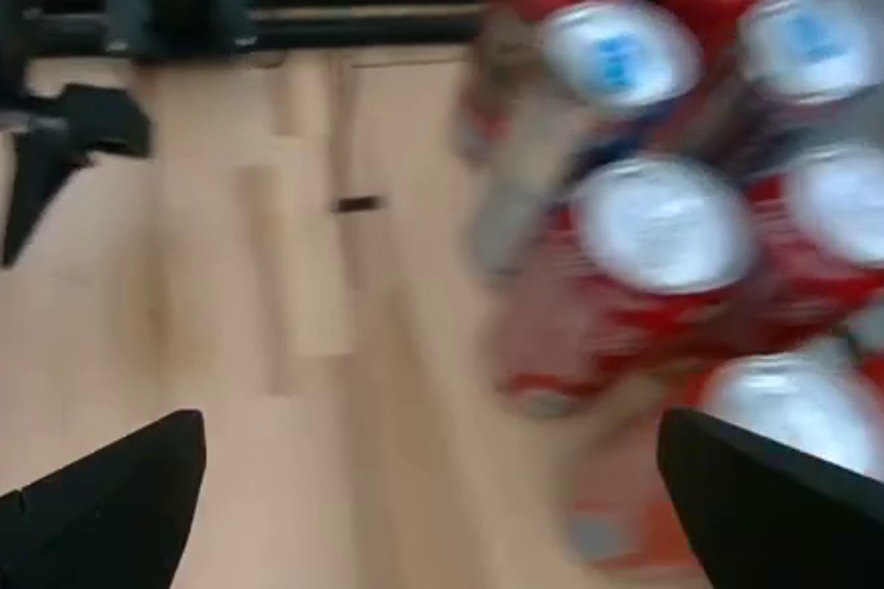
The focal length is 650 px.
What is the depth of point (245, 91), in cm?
57.3
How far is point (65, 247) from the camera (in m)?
0.49
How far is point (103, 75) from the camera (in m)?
0.56
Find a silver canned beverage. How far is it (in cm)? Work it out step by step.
Pixel: (808, 63)
Opposite edges: (735, 45), (813, 137)
Span in pixels = √((813 − 735)² + (137 − 45)²) = 121 px
True span ≈ 4.8 cm
Depth = focal length × true span ÷ span in pixels = 650 × 4.8 ÷ 121 = 25.8 cm
